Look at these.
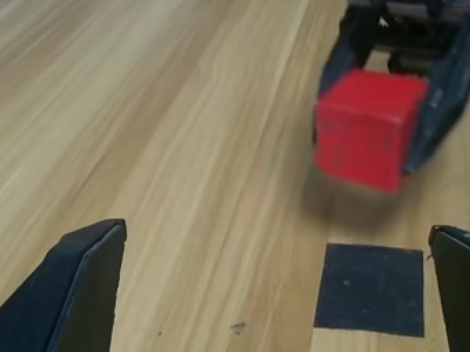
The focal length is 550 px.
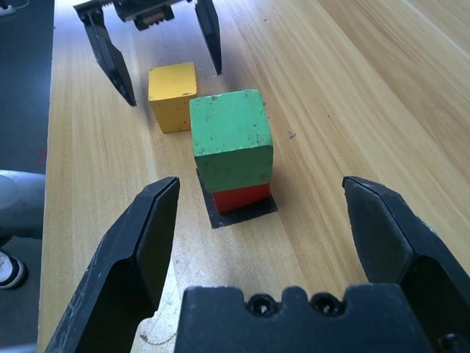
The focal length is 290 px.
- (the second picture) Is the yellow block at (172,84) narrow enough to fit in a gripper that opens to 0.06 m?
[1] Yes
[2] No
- [1]
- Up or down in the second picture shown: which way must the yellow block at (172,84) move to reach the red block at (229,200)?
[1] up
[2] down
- [2]
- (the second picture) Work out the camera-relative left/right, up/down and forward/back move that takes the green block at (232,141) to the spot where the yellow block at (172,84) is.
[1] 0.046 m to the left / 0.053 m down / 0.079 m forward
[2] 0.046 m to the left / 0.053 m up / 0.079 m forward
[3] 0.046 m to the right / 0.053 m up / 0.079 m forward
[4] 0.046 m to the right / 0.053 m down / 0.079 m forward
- [2]
